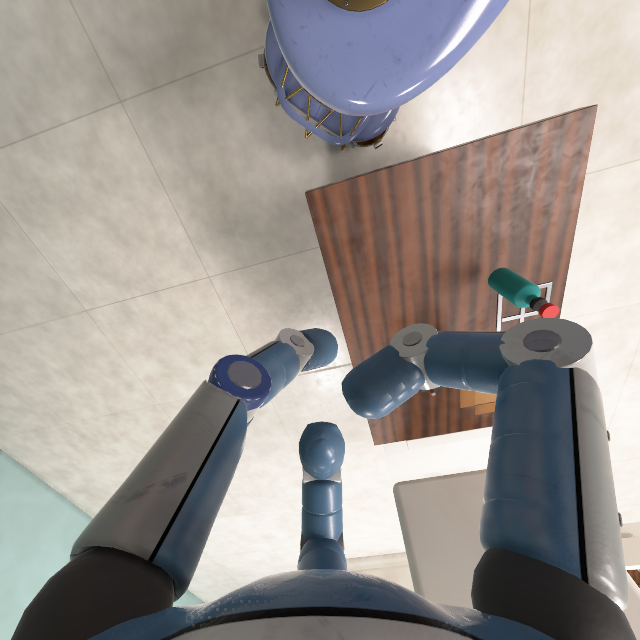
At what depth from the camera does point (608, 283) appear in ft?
5.069

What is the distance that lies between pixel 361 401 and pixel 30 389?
2820 mm

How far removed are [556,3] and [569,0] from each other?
0.145 ft

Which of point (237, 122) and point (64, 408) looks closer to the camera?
point (237, 122)

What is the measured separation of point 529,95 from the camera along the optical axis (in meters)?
1.137

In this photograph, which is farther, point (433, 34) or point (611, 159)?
point (611, 159)

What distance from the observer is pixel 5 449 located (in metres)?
2.299

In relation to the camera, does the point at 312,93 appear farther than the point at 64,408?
No

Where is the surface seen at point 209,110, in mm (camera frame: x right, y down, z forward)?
(-463, -878, 1166)

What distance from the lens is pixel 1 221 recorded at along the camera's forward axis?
1394 mm

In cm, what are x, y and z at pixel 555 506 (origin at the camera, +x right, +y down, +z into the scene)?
(3.6, 2.9, 4.3)

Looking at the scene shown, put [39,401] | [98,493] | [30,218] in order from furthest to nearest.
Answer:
[98,493], [39,401], [30,218]

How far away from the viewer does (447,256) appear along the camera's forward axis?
71.9 centimetres

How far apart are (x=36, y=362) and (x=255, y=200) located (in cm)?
185.3

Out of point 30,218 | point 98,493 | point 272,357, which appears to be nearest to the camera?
point 272,357

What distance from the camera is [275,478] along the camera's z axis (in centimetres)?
248.8

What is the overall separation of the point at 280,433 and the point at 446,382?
2.302m

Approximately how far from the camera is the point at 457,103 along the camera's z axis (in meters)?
1.151

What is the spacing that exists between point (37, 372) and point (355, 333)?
229.6 cm

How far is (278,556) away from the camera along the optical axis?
327.7 centimetres

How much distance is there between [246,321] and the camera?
1.677 metres

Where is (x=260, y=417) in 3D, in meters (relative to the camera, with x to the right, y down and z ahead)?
(-0.448, 0.734, 2.095)

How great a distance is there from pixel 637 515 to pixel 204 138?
4.845 metres
